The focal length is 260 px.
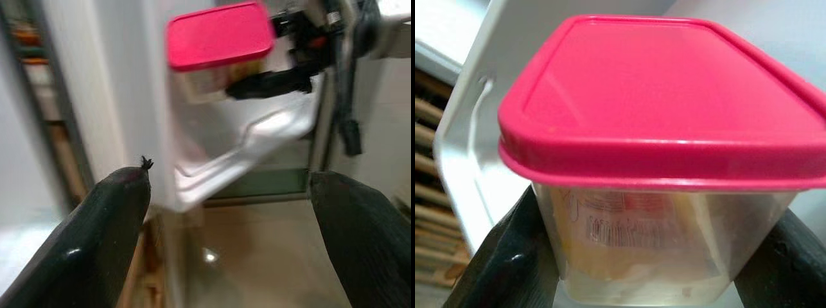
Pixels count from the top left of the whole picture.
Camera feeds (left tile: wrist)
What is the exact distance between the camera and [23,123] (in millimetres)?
239

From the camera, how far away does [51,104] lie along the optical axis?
0.809 feet

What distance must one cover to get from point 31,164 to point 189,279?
829 millimetres

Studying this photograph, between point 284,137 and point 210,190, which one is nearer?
point 210,190

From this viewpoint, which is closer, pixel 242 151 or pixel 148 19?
pixel 148 19

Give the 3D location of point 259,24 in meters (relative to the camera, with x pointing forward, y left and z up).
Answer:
(0.229, -0.046, 0.114)

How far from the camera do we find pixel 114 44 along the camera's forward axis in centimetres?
21.9

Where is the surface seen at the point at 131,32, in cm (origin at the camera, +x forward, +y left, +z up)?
(20.9, 6.1, 9.8)

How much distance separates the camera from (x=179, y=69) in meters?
0.23

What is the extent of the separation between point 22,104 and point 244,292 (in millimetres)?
890

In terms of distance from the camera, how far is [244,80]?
25.6 centimetres

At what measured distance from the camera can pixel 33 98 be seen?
0.24 meters

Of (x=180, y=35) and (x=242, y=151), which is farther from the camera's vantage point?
(x=242, y=151)

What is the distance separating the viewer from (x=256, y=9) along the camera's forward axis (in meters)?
0.23

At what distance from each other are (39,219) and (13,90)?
144 mm

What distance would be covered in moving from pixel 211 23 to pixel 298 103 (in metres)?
0.27

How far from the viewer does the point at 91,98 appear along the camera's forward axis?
24.3 cm
